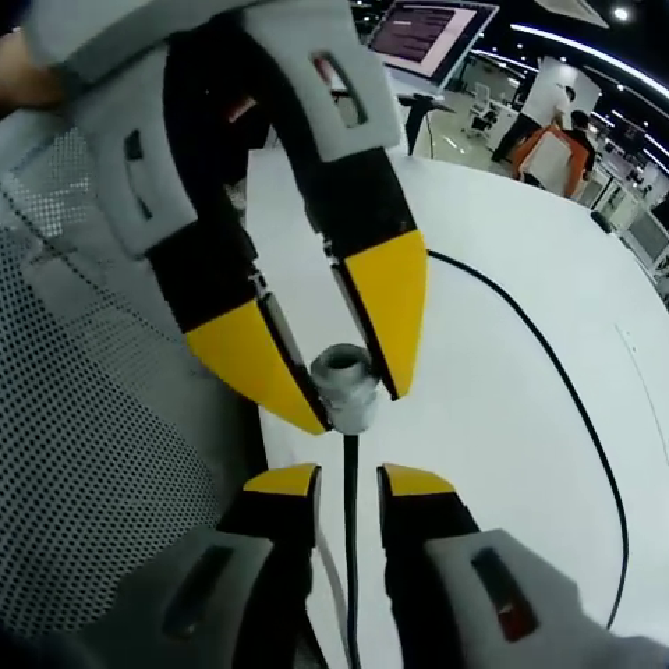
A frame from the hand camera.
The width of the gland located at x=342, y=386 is 1.8 cm.
